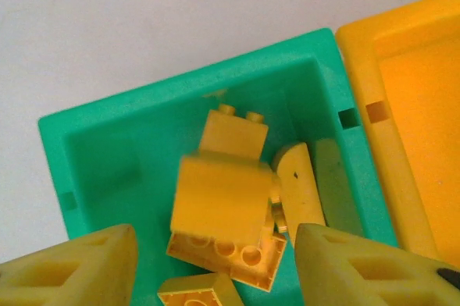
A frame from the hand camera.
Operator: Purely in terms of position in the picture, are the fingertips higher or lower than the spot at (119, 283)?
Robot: higher
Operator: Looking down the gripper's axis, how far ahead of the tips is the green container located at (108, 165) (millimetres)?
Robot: around 57 mm
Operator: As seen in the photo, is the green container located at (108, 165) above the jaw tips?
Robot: yes
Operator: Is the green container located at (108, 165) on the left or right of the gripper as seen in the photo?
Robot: left
